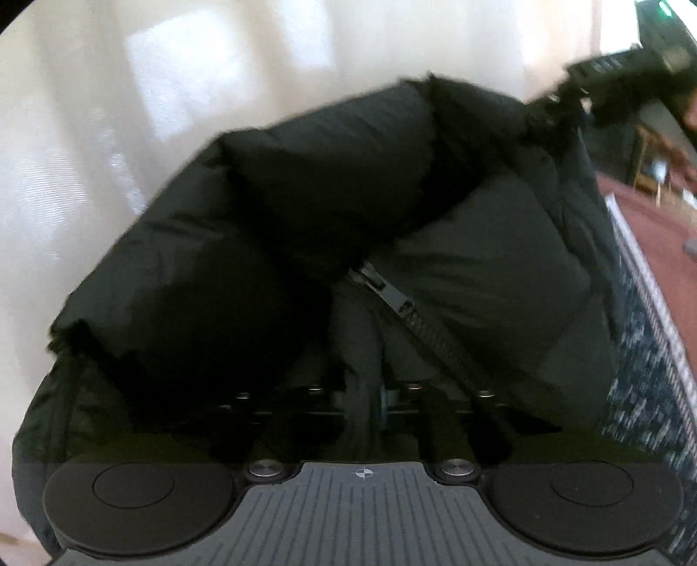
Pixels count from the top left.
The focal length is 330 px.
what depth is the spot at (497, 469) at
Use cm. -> 5.5
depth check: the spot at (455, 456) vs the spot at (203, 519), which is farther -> spot at (455, 456)
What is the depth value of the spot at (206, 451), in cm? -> 6.2
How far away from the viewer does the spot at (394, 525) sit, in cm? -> 4.4
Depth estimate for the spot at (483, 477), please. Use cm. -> 5.4
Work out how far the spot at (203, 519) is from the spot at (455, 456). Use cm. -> 5.2
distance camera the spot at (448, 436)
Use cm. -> 7.0
